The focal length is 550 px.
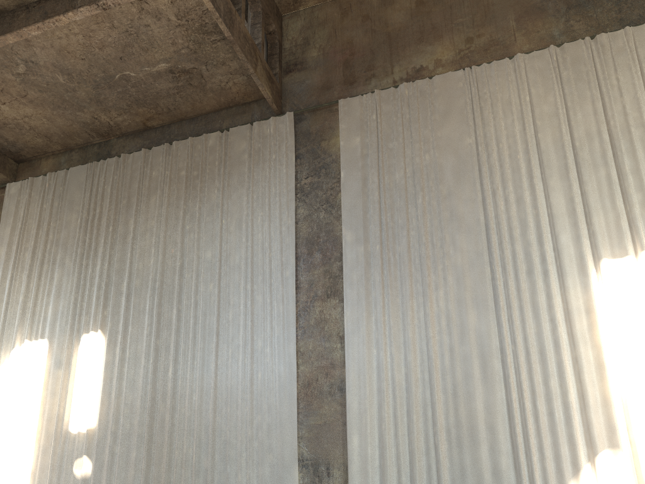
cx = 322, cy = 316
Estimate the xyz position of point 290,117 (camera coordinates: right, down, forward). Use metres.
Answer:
(-0.67, -4.12, 11.45)

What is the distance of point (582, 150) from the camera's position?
9.21m

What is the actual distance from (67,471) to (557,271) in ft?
31.5

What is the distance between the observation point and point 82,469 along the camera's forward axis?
10.5m

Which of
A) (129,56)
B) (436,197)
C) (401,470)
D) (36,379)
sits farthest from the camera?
(36,379)

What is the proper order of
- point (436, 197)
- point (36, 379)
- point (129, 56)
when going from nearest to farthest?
1. point (436, 197)
2. point (129, 56)
3. point (36, 379)

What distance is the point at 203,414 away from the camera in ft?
33.1

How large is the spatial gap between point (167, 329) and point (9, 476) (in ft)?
14.4

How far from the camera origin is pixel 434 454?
8.57 meters

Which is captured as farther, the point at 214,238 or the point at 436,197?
the point at 214,238

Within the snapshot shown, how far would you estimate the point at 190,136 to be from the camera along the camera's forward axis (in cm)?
1247

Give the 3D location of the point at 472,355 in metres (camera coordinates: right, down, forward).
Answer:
(2.39, 0.61, 8.80)

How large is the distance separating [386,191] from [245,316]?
350 centimetres

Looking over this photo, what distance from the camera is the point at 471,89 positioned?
10.2 m

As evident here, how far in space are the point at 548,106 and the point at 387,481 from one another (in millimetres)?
6965

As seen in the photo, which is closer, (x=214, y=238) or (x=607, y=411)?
(x=607, y=411)

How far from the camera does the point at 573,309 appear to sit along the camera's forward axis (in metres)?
8.49

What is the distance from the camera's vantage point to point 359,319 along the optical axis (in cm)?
963

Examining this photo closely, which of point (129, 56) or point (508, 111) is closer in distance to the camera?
point (508, 111)

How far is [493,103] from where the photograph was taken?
394 inches

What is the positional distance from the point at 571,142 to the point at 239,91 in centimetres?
676

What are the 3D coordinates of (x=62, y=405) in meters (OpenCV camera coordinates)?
(-5.25, 1.79, 11.18)

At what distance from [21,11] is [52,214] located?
14.8ft
